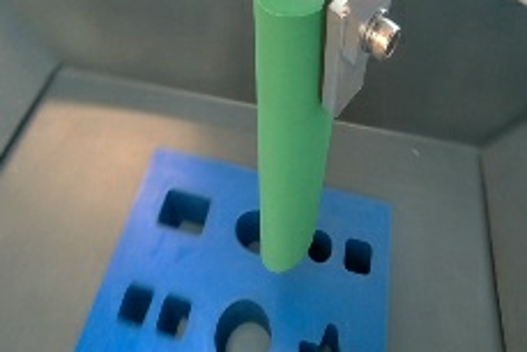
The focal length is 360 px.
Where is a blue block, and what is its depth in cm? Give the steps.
Position in the image: (185, 272)
Edge pixels: (99, 290), (388, 303)
Span in pixels = √((388 − 99)² + (303 − 290)²) = 289 px
True span ≈ 23.1 cm
Depth = focal length × true span ÷ span in pixels = 360 × 23.1 ÷ 289 = 28.8 cm
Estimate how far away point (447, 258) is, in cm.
35.2
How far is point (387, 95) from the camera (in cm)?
40.4
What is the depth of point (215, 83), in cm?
43.8
